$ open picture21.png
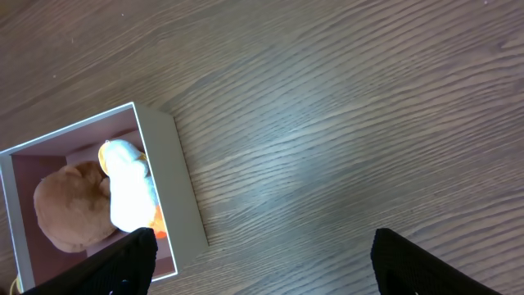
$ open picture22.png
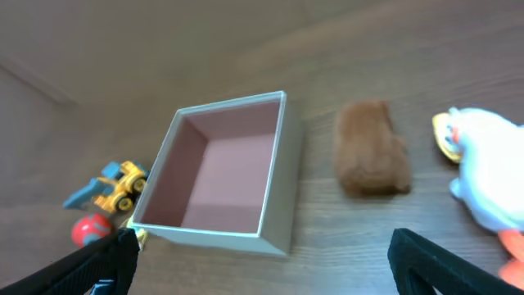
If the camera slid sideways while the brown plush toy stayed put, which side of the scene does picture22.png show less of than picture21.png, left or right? right
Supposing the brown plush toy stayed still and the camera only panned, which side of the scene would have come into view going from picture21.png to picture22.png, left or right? left
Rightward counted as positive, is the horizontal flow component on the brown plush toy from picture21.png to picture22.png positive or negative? positive
